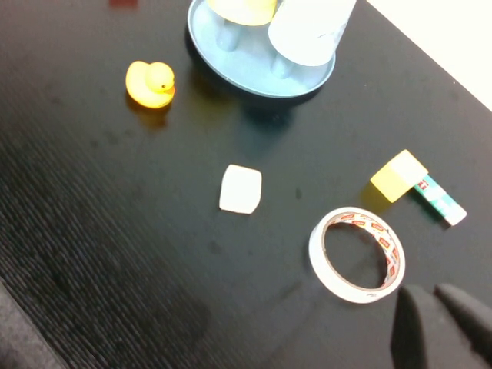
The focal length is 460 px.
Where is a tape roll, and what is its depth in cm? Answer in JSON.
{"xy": [357, 217], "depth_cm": 47.8}
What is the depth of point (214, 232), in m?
0.446
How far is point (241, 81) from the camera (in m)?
0.554
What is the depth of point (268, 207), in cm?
47.8
